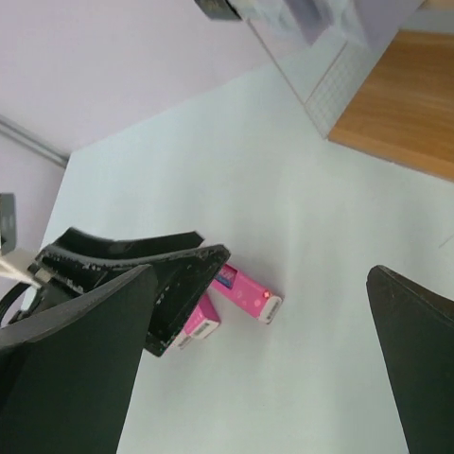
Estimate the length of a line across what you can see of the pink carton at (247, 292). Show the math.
Physical size ≈ 3.5 cm
Edges: (239, 305), (255, 282)
Apparent size = √((255 − 239)² + (305 − 282)²) = 28 px
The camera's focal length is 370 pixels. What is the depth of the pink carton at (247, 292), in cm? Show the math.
Depth = focal length × physical size ÷ apparent size = 370 × 3.5 ÷ 28 = 46.2 cm
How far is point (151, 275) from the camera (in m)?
0.15
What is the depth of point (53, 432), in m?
0.08
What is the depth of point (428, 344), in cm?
9.5
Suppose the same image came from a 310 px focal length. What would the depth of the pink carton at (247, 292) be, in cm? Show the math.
Depth = focal length × physical size ÷ apparent size = 310 × 3.5 ÷ 28 = 38.8 cm
